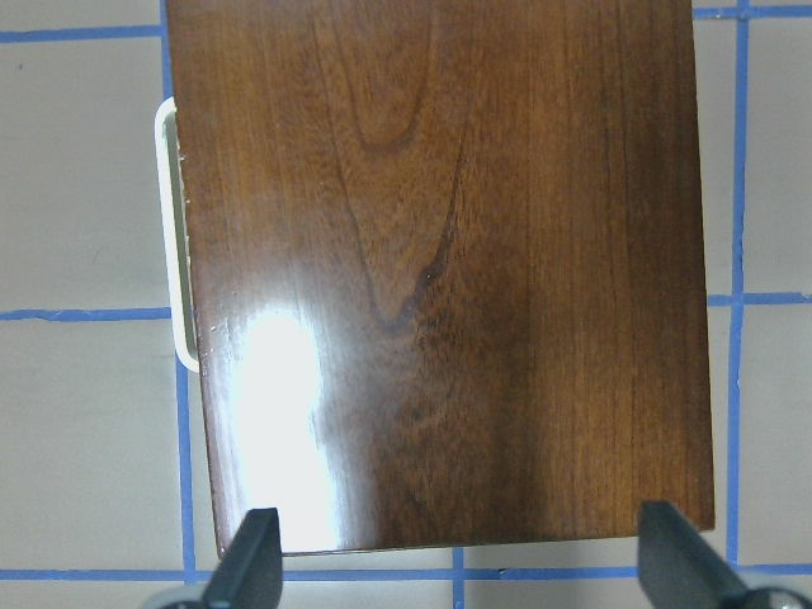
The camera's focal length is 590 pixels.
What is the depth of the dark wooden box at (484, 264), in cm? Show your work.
True size ≈ 25.7 cm
Endpoints: (192, 279), (703, 254)
Size in the image = √((703 − 192)² + (279 − 254)²) = 512 px
Depth = focal length × true size ÷ size in the image = 590 × 25.7 ÷ 512 = 29.6 cm
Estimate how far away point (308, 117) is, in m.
0.293
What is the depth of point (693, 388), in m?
0.298
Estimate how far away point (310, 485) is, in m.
0.305
